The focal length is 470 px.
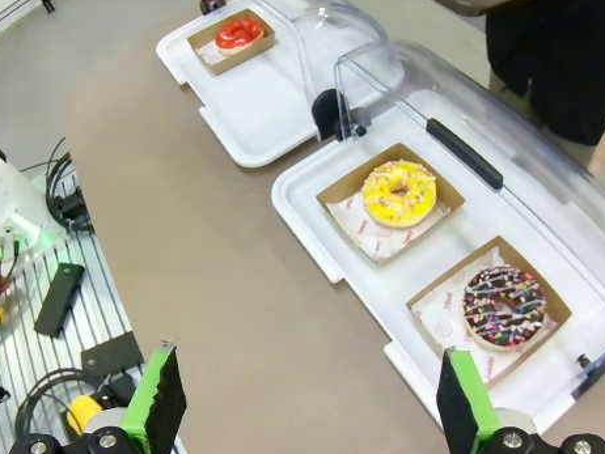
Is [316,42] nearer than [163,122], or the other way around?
[316,42]

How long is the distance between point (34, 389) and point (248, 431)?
0.45 metres

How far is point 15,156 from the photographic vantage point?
2.21 m

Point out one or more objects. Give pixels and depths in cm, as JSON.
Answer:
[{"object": "yellow donut", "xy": [398, 192], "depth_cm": 59.2}, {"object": "sprinkled donut", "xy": [504, 306], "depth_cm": 47.5}]

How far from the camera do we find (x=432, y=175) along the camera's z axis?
23.10 inches

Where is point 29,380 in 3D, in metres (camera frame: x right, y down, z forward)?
(-0.503, 0.285, 0.749)

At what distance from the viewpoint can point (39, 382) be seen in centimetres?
70.6

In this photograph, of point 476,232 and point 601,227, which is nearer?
point 601,227

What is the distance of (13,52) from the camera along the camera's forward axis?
2.91m

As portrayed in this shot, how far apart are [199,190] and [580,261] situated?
1.736ft

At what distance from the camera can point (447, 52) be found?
6.571 feet

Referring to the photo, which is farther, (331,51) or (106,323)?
(106,323)

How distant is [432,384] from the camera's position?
1.558ft

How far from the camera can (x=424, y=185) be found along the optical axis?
1.904ft

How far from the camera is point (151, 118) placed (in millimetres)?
817

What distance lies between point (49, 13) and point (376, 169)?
3613 mm

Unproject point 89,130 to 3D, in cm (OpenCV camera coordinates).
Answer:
(-40.9, -18.7, 84.2)

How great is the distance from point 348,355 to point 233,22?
0.66m
